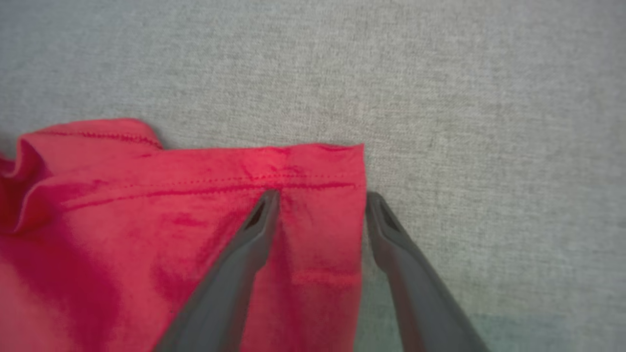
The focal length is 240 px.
[INFO] distance camera to point 369,22: 12 centimetres.
[INFO] point 438,107 z distance from camera: 11 centimetres.
[INFO] line length point 200,46 to point 429,85: 12 centimetres.
[INFO] distance camera to point 283,125: 12 centimetres.
[INFO] point 205,46 range from camera: 13 centimetres.
